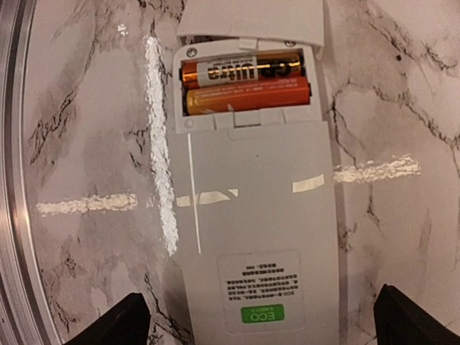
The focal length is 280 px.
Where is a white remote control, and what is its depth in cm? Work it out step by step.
Position in the image: (256, 219)
Opposite edges: (172, 177), (332, 167)
Apparent size = √((332 - 172)² + (177 - 167)²) = 160 px
Physical size ≈ 5.4 cm
Depth = focal length × physical size / apparent size = 280 × 5.4 / 160 = 9.4 cm
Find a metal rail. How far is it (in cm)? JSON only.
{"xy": [12, 178], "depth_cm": 11.2}
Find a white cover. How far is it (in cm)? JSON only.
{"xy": [251, 8], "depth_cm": 9.6}
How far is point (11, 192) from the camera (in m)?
0.11
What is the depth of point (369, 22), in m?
0.11
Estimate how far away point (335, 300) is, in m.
0.09
